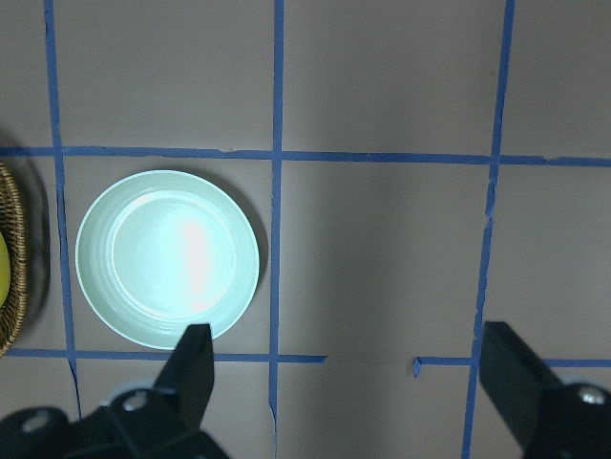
The distance separating the surface at (72, 157) and the pale mint-green plate at (167, 256) is roughly 14.8 cm.
Seen from the camera, the pale mint-green plate at (167, 256) lies at a depth of 50.2 cm.
A straight line from the surface at (112, 87) to the surface at (286, 46) would be 19.1 cm long.
Comparing the surface at (72, 157) with the surface at (118, 438), the nearer to the camera is the surface at (118, 438).
From where the picture was taken, the surface at (189, 32) is about 46.5 cm away.
The range from the camera to the surface at (112, 87) is 47.4 cm.
